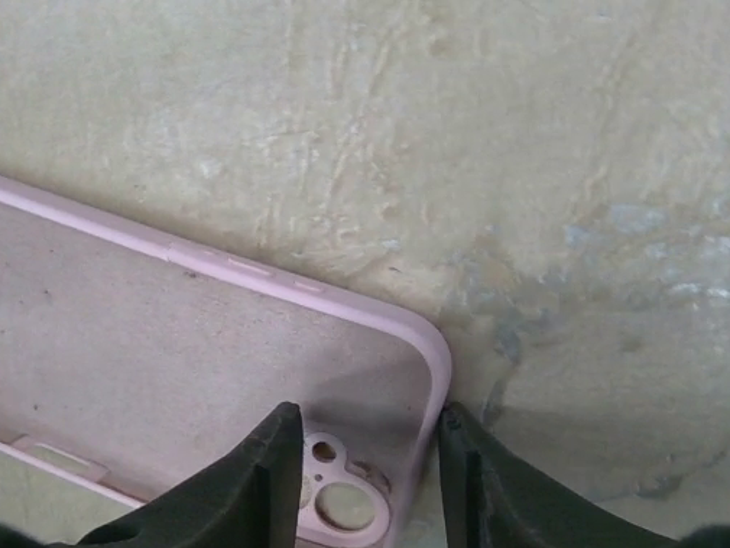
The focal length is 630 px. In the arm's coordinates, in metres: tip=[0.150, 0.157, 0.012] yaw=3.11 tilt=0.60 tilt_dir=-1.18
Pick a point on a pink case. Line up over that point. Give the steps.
Pink case: pixel (48, 359)
Spot straight below the gripper: (376, 406)
Offset right in the image ≈ -0.095 m
Offset up in the image ≈ 0.003 m
Image right, in the arm's axes = (cos(yaw), sin(yaw)) = (cos(3.11), sin(3.11)) = (-1.000, 0.032)
Image up, in the arm's axes = (-sin(yaw), cos(yaw)) = (-0.032, -1.000)
Move = offset right × image right + offset up × image up = -0.095 × (-1.000, 0.032) + 0.003 × (-0.032, -1.000) = (0.095, -0.006) m
New position = tip + move = (0.150, 0.157) + (0.095, -0.006) = (0.245, 0.151) m
Length of the move = √(0.095² + (-0.006)²) = 0.095 m
Already lined up (within 0.02 m)? 0.095 ≥ 0.02, so no
